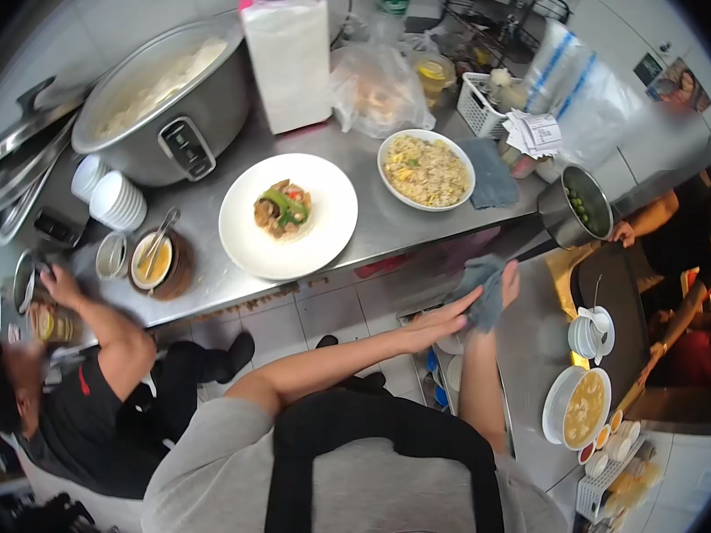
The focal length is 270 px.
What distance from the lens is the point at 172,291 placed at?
44.1 centimetres

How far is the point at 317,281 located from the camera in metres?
1.304

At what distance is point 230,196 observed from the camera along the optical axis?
18.62 inches

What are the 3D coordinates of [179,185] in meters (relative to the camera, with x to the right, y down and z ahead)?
(-0.427, -0.203, 0.545)

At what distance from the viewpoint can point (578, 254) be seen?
525mm

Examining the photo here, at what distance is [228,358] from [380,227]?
0.871m

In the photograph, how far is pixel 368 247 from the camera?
543mm

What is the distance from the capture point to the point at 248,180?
0.494 m

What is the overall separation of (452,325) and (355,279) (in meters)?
0.967

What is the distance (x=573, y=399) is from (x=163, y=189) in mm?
1043

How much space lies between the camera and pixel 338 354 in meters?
0.346

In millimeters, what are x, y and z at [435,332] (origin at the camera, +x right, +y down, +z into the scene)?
(101, 83, 327)

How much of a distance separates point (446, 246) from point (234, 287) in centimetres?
65.0

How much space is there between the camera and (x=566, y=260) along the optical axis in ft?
1.709

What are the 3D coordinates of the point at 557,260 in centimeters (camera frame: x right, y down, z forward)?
(48.3, -2.0, 52.3)

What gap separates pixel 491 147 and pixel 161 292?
2.625ft

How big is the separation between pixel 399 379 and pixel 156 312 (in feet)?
3.249

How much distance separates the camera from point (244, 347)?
1.169 meters
